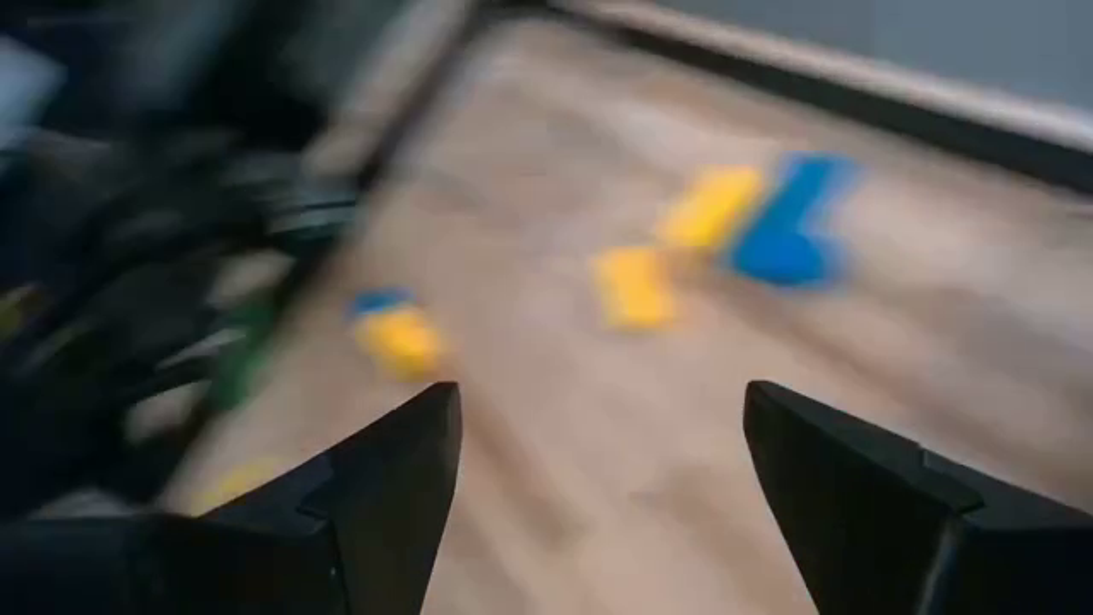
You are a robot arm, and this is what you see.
0.7 inches of clearance, enough for the yellow block @ (707, 219)? (Y/N)
N
Report the longest visible dimension of the yellow block @ (707, 219). (in inches) Roughly is fine. Number only.
3
What's the distance from my viewpoint to the yellow block @ (707, 219) in inches? Roughly is fine. Number only.
14
